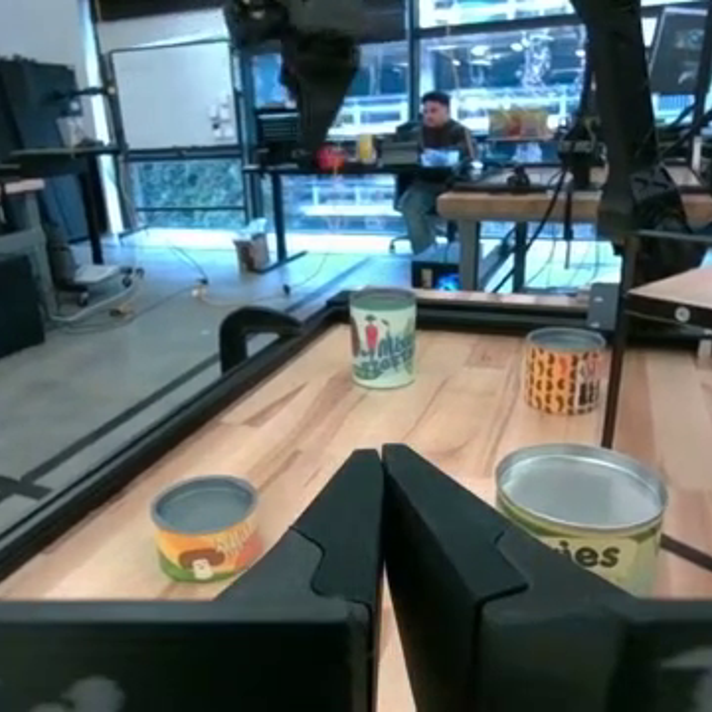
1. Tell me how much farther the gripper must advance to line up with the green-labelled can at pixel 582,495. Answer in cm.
13.0 centimetres
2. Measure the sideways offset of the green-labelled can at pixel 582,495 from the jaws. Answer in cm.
Right: 9.7 centimetres
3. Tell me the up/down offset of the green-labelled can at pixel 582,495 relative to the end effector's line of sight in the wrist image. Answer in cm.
Down: 8.5 centimetres
